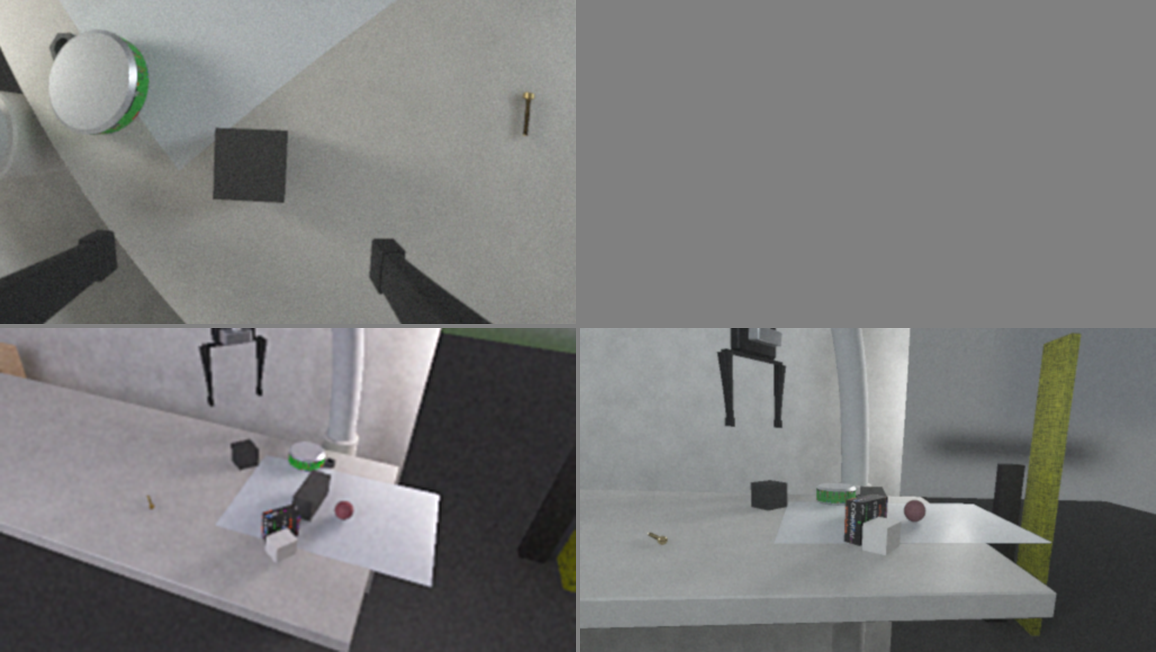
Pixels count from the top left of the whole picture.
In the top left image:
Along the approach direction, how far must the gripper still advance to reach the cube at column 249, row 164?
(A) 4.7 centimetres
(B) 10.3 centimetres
B
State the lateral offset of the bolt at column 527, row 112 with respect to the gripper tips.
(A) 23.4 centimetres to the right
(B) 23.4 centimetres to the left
A
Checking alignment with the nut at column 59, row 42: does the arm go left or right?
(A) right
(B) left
B
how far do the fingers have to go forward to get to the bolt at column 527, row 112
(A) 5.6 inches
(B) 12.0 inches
A
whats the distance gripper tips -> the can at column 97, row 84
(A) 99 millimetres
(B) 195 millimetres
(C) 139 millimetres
B
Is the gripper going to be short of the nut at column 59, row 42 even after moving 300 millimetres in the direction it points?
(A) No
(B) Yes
A
